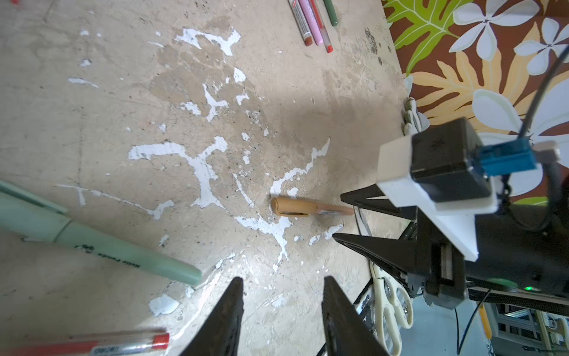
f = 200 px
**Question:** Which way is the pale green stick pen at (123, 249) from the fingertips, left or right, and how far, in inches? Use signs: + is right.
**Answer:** -3.7

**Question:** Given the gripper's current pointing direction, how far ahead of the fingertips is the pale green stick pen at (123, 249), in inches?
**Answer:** 1.0

